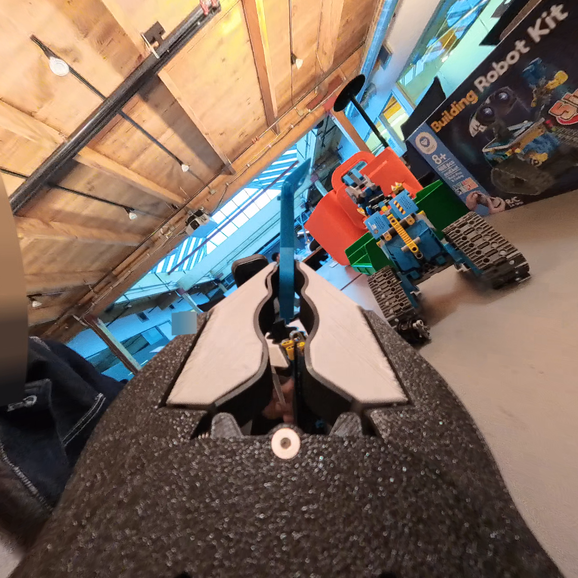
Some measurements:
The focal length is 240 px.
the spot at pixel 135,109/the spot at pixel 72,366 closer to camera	The spot at pixel 72,366.
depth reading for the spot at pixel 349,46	4.53 meters.
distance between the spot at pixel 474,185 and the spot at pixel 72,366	0.74 meters.
